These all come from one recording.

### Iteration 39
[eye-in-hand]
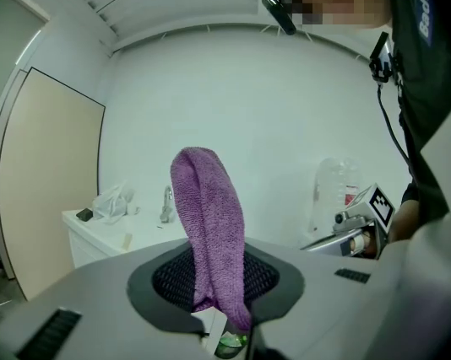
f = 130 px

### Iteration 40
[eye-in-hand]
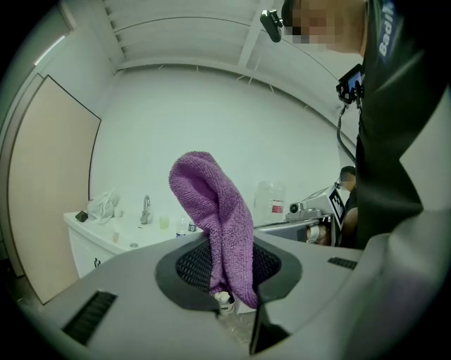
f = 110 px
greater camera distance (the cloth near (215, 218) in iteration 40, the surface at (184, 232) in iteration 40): the surface at (184, 232) in iteration 40
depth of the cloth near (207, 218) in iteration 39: 7.8 centimeters
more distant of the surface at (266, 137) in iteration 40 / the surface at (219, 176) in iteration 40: the surface at (266, 137) in iteration 40
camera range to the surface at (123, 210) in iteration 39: 74.8 centimeters
